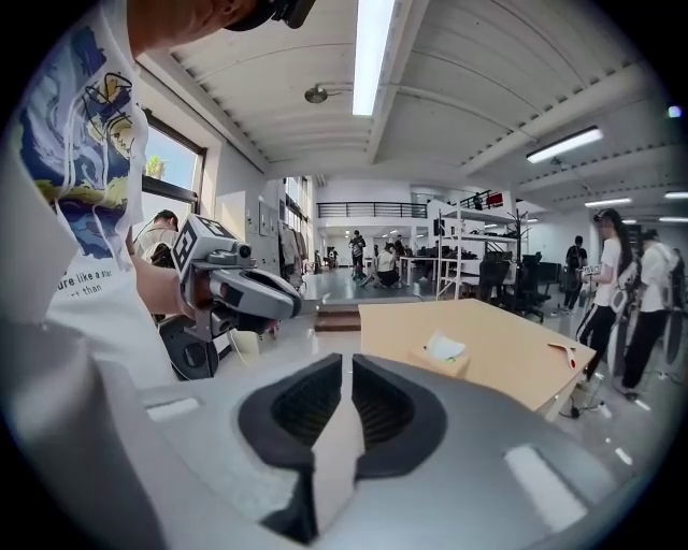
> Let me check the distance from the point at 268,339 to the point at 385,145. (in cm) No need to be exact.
337 cm.
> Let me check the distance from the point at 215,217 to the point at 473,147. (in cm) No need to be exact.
382 cm.
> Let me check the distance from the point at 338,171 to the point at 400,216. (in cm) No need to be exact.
385 cm.
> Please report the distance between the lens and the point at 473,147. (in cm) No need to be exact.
181 cm.
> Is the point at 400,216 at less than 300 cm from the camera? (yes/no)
No.
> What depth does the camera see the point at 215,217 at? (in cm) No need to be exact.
147 cm.
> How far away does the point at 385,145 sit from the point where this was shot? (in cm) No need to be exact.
217 cm.
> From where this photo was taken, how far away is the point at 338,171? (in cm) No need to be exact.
254 cm.
